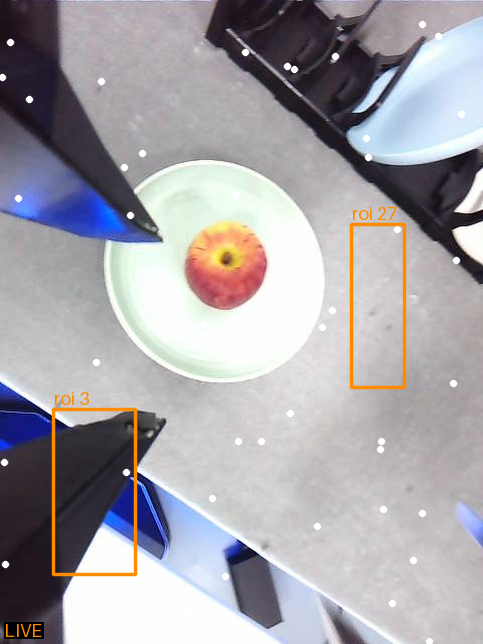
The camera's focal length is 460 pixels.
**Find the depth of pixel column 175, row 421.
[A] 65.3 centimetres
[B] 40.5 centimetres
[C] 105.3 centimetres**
[B]

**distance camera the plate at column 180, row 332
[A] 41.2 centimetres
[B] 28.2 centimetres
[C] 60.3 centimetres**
[A]

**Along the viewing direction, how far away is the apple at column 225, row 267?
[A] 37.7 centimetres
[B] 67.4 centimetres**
[A]

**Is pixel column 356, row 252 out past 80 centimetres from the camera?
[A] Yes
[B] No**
[B]

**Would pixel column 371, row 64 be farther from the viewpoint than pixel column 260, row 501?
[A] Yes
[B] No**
[A]

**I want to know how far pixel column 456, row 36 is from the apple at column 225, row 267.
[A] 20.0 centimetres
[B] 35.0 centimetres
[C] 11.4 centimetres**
[B]

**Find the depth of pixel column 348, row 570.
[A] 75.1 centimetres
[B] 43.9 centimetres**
[B]

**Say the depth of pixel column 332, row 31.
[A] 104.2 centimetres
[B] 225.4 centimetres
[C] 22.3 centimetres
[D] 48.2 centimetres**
[D]

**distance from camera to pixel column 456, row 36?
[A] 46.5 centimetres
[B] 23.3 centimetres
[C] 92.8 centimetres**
[A]

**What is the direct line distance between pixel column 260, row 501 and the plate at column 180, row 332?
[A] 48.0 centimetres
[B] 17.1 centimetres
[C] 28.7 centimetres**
[B]

